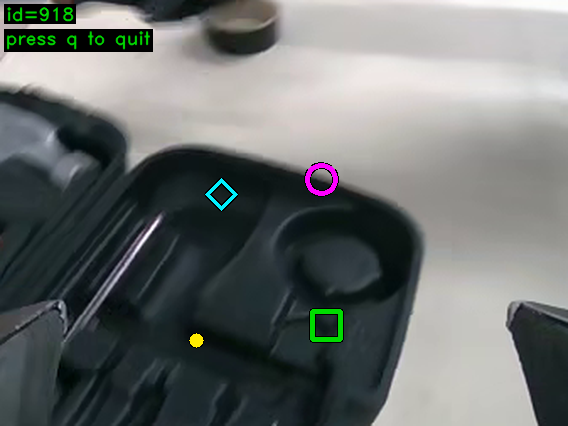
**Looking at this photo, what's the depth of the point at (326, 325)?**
The camera is 26.2cm from the point at (326, 325).

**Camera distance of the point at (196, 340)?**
25.5cm from the camera.

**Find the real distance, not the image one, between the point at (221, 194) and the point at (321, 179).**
It comes to 4.7cm.

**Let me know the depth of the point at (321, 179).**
About 30.7cm from the camera.

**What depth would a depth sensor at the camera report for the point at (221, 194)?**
31.6cm from the camera.

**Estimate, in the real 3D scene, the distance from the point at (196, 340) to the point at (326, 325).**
Best guess: 5.1cm.

